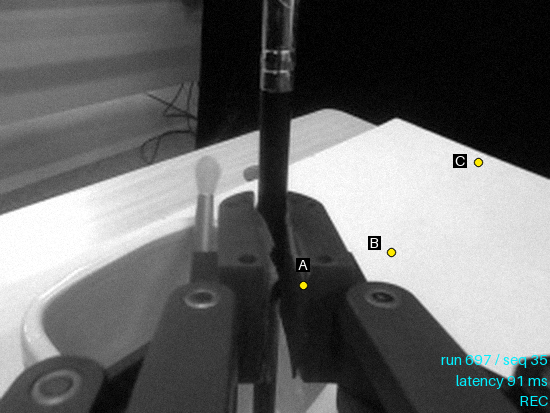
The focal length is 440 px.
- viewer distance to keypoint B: 14.0 in.
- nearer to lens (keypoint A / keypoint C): Keypoint A.
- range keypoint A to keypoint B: 11.5 in.
